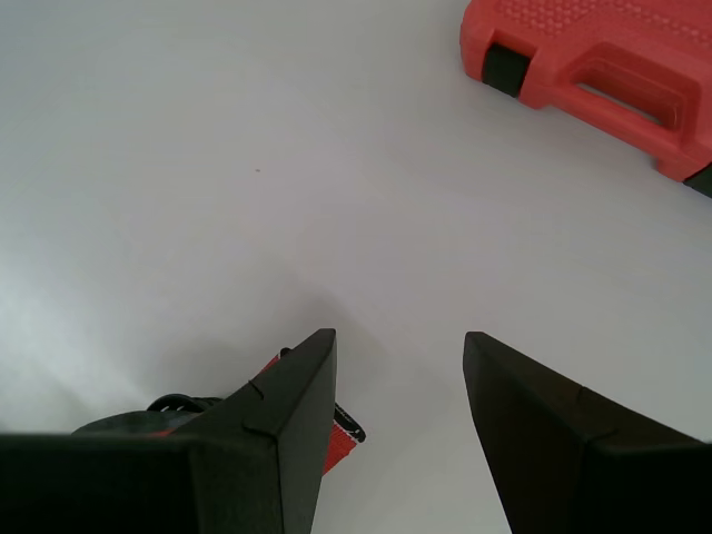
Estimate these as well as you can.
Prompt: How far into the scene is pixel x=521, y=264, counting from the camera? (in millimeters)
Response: 351

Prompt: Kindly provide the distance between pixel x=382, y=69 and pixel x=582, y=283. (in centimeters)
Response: 26.0

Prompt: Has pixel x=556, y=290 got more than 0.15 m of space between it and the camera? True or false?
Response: True

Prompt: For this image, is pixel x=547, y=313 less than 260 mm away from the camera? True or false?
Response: False

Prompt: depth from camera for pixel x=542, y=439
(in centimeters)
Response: 7.2

